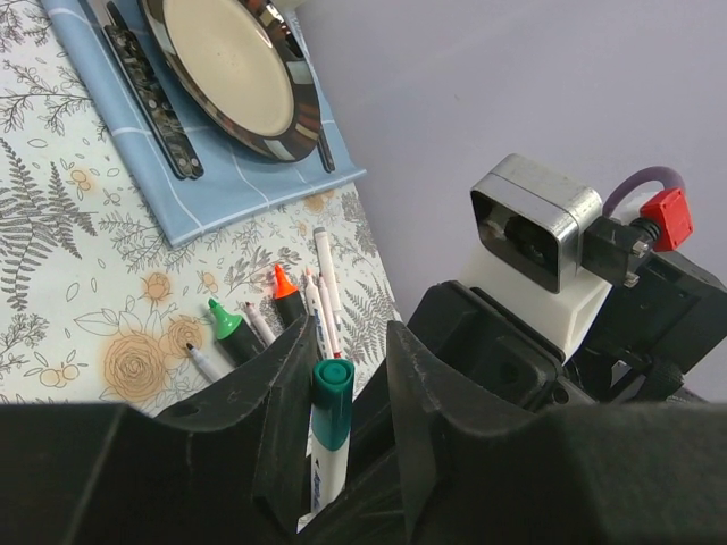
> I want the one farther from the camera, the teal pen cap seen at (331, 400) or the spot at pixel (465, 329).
spot at pixel (465, 329)
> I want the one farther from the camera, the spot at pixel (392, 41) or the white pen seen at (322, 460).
spot at pixel (392, 41)
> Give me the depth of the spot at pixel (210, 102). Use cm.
36.7
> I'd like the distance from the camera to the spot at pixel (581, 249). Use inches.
6.2
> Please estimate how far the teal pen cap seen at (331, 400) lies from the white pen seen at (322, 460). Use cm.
3.2
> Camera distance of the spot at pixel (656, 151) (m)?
0.473
